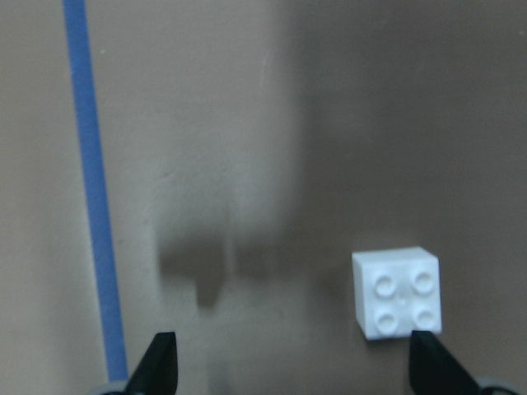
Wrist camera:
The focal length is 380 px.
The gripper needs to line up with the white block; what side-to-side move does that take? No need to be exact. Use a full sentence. The side offset from the fingertips to the white block works out to 4 cm right.
